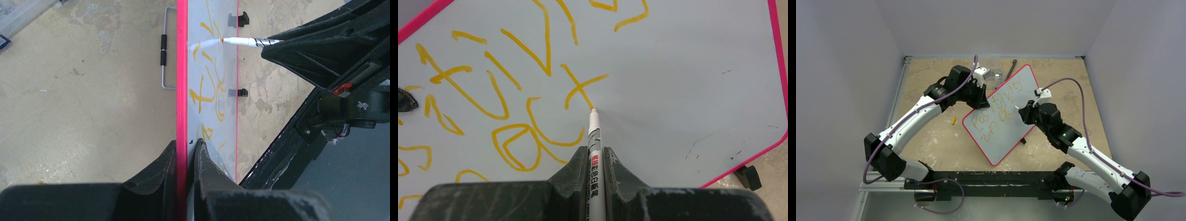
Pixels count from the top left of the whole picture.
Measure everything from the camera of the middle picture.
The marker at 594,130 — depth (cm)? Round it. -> 15 centimeters
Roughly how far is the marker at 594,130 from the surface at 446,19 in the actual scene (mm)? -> 119 millimeters
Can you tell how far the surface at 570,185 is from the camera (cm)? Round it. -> 8 centimeters
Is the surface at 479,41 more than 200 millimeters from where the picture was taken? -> no
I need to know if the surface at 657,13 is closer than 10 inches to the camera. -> yes
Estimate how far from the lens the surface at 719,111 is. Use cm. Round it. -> 20 centimeters
